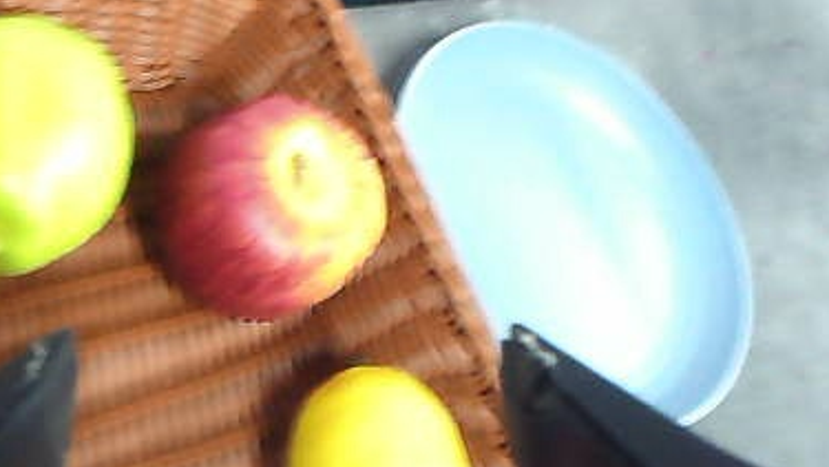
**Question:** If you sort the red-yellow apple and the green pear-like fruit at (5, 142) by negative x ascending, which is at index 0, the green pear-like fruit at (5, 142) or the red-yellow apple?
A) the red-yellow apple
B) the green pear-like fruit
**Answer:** A

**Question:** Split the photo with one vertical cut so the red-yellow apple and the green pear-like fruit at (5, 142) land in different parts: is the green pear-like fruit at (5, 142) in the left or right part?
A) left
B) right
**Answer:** A

